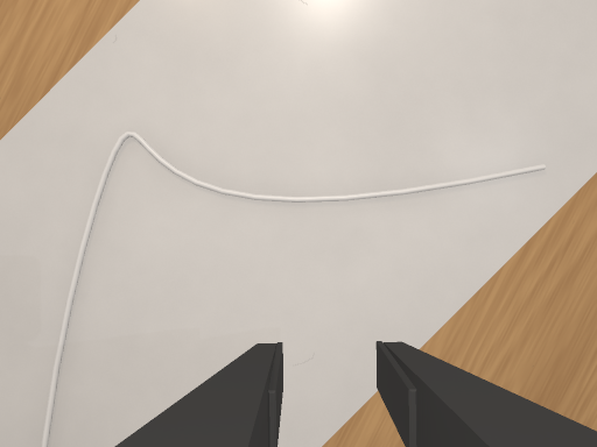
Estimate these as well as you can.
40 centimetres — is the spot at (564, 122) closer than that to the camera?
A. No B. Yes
B.
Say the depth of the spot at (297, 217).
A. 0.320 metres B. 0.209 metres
B.
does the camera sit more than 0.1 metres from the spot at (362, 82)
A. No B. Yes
B.
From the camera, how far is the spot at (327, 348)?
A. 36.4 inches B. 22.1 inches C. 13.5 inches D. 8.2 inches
D.
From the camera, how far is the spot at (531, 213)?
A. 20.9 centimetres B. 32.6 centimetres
A.
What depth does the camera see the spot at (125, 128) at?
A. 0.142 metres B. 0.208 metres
B.
